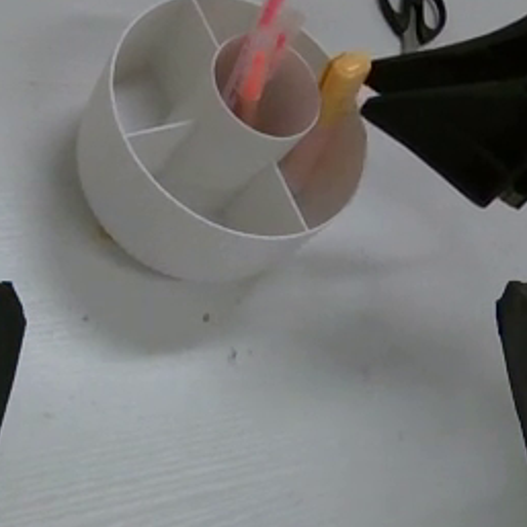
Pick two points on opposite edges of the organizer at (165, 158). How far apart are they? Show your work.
True size ≈ 14.0 cm
Edges: (101, 78), (338, 212)
Size in the image = sqrt((338 - 101)^2 + (212 - 78)^2) = 272 px
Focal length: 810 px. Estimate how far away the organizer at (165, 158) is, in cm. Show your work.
Depth = focal length * true size / size in the image = 810 * 14.0 / 272 = 41.7 cm
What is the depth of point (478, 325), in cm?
56.2
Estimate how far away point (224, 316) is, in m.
0.469
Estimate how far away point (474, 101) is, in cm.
38.6
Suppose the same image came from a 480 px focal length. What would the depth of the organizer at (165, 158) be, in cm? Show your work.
Depth = focal length * true size / size in the image = 480 * 14.0 / 272 = 24.7 cm
